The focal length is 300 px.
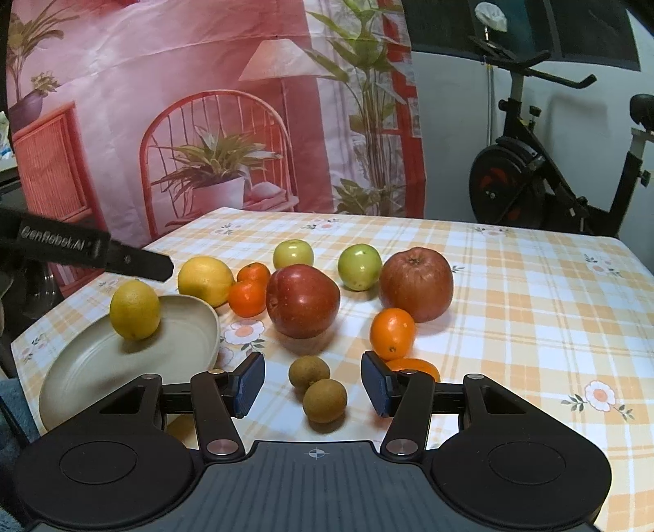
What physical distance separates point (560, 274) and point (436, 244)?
173mm

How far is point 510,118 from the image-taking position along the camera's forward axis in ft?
3.028

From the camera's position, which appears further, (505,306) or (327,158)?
(327,158)

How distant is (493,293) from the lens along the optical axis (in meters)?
0.267

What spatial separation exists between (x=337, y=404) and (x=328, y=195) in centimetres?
80.9

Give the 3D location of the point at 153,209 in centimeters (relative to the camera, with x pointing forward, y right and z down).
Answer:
(69.0, -41.1, -19.8)

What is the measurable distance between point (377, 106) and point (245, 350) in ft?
2.921

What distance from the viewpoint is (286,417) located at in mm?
191

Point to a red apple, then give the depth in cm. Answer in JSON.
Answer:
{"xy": [303, 301], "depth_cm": 23.1}

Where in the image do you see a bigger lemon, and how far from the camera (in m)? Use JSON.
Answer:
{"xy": [205, 280], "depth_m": 0.299}

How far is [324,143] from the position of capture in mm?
821

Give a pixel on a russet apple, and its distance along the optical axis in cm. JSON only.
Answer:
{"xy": [416, 283], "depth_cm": 22.9}

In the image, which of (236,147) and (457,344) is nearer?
(457,344)

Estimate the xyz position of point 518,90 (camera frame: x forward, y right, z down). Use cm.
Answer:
(82.2, 82.6, -78.5)

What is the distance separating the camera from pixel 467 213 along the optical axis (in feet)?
4.792

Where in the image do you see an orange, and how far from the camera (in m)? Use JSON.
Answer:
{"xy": [393, 332], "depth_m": 0.207}

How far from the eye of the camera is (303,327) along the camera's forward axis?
234mm

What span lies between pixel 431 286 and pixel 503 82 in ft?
5.445

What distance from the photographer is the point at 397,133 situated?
35.38 inches

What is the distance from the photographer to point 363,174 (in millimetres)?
914

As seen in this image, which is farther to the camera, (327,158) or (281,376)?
(327,158)

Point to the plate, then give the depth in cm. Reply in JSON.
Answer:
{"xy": [102, 368], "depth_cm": 24.2}
